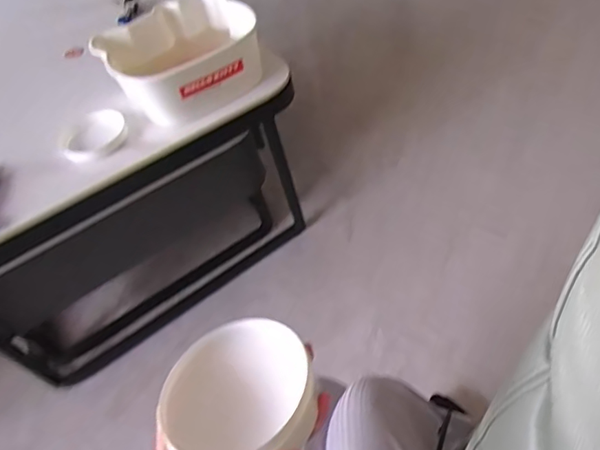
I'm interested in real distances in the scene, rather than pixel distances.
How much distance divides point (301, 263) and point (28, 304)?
0.518 metres

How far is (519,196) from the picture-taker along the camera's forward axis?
1.133 m

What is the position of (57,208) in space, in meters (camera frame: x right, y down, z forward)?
(-0.371, -0.033, 0.831)

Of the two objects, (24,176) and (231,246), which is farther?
(231,246)

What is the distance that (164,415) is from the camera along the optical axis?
1.223 feet

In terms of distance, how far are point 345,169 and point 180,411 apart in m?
0.999

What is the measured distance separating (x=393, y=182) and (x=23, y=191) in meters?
0.783

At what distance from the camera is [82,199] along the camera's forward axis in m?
0.845

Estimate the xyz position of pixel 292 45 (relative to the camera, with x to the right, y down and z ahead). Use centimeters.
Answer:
(-3.0, -77.4, 205.4)

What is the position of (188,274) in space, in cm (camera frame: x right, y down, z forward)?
(-24.6, 10.4, 118.9)

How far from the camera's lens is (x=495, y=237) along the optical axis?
43.83 inches

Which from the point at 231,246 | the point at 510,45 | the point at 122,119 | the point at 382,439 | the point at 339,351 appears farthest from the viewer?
the point at 510,45

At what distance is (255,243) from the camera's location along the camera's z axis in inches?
47.55

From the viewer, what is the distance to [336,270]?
3.690 ft

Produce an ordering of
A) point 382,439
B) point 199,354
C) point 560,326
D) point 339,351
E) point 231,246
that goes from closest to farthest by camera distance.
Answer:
point 560,326
point 199,354
point 382,439
point 339,351
point 231,246

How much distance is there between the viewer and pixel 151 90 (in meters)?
0.839

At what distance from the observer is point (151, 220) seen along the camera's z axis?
100.5cm

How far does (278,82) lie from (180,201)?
30.8cm

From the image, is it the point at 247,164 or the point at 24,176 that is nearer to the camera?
the point at 24,176

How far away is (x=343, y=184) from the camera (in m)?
1.284

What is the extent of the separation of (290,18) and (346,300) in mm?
1396

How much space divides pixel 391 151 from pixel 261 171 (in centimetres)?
39.4

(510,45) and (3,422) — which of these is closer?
(3,422)
